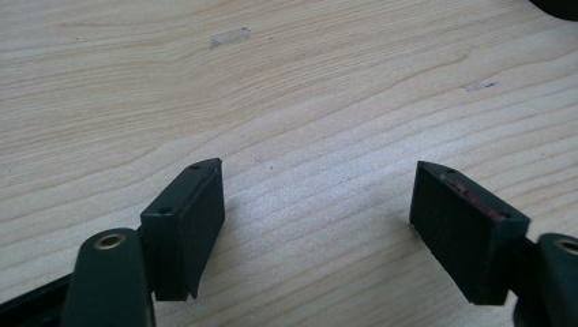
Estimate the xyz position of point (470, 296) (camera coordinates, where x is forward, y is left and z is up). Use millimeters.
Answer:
(66, -41, -30)

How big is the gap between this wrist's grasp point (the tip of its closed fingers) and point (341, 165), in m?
0.015

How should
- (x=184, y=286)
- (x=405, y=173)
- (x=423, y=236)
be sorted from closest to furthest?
1. (x=184, y=286)
2. (x=423, y=236)
3. (x=405, y=173)

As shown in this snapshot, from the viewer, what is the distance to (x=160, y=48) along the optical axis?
150 millimetres

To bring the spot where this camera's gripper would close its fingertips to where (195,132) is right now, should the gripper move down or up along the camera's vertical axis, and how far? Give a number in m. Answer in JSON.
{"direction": "up", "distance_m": 0.021}

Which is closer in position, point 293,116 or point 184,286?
point 184,286

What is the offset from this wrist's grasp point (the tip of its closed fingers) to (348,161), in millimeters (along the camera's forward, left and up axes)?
(8, -15, 8)

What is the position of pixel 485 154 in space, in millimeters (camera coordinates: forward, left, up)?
(124, -83, 4)

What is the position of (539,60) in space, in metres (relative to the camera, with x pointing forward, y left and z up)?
(0.153, -0.130, 0.054)

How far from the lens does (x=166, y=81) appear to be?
139 millimetres

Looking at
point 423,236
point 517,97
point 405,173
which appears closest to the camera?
point 423,236

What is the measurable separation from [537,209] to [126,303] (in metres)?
0.139

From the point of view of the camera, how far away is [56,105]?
13.1cm

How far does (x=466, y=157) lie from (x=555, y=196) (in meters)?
0.035

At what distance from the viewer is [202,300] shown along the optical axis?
0.096 metres

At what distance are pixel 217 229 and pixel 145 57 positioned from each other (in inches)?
4.12

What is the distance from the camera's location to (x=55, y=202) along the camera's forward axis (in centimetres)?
11.0

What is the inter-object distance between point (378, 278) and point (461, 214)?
44 mm

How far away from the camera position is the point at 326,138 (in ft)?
0.415

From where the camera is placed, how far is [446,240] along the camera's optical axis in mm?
74

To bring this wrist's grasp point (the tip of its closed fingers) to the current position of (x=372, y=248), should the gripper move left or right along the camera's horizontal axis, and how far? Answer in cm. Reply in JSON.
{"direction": "right", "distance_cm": 2.0}

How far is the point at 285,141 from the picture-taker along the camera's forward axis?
125 mm

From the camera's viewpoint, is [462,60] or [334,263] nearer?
[334,263]

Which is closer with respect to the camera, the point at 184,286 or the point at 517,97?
the point at 184,286

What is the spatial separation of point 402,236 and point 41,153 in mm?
145

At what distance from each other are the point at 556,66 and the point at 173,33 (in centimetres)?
19.9

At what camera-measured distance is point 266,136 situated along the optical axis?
0.413 ft
